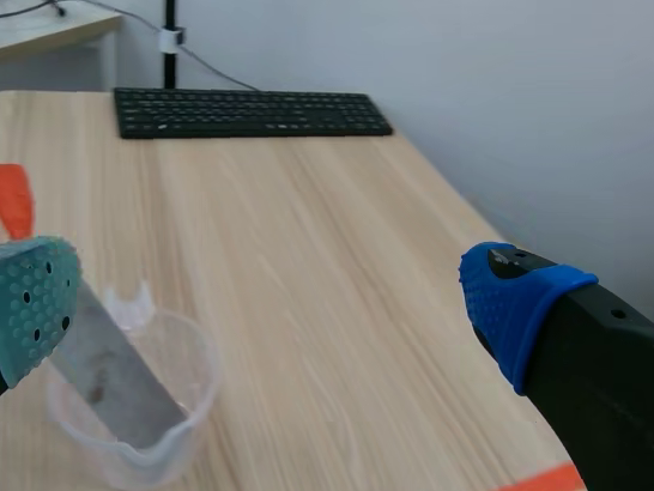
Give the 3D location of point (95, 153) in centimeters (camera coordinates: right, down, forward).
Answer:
(-27.9, -11.0, 55.4)

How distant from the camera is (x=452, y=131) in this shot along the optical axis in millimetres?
812

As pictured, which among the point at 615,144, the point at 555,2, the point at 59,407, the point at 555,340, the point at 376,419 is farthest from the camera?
the point at 615,144

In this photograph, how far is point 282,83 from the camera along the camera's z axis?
34.57 inches

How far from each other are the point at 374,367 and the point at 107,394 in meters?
0.22

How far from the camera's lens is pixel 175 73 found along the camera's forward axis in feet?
2.40

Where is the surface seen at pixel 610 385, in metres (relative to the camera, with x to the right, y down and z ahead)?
(0.043, 0.021, 0.072)

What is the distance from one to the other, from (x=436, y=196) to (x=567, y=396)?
0.58 m

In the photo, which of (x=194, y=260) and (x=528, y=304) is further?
(x=194, y=260)

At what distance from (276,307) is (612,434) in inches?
14.79

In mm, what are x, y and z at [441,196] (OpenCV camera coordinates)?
(157, -67, 649)

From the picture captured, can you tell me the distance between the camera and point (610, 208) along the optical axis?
2.617ft

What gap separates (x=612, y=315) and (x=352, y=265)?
1.399 ft

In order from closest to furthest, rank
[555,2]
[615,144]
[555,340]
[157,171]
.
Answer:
[555,340] < [157,171] < [555,2] < [615,144]

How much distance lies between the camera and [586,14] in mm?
659

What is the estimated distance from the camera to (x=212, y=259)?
1.525 feet

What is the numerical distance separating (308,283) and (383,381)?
12.4 centimetres

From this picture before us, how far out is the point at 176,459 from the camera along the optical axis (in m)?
0.31

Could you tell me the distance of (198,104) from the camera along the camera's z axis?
0.66 m

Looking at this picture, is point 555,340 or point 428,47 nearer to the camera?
point 555,340

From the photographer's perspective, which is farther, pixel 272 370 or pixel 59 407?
pixel 272 370

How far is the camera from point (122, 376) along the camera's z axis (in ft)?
0.85
